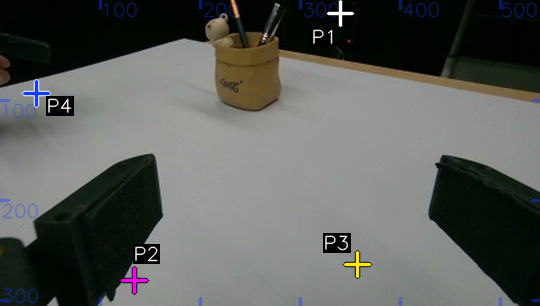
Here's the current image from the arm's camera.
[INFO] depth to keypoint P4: 0.429 m
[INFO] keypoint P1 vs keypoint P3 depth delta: 1.762 m
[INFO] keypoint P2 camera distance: 0.168 m
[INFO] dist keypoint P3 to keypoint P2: 0.137 m
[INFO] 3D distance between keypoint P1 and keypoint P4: 1.958 m
